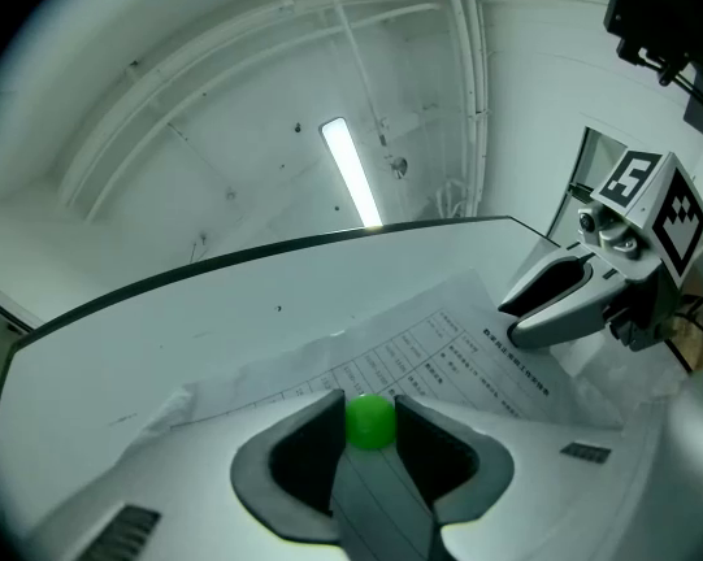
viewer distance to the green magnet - 9.5cm
